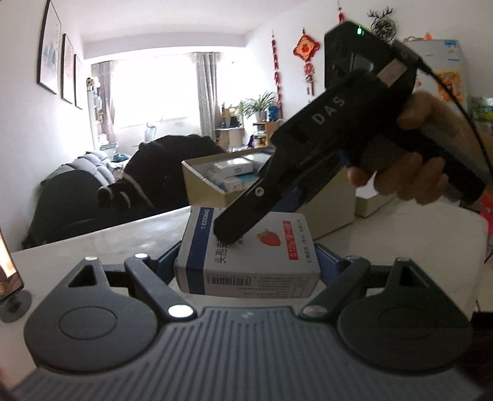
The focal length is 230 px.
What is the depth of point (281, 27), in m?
2.764
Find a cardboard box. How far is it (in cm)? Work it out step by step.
Position in the image: (274, 262)
Endpoints: (179, 249), (317, 258)
Size in the image = sqrt((317 - 179)^2 + (258 - 249)^2) = 138 px
True size: about 7.6 cm
Distance from the camera = focal length * true size / size in the image = 230 * 7.6 / 138 = 12.7 cm
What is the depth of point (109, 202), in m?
0.797
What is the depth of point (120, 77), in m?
3.611
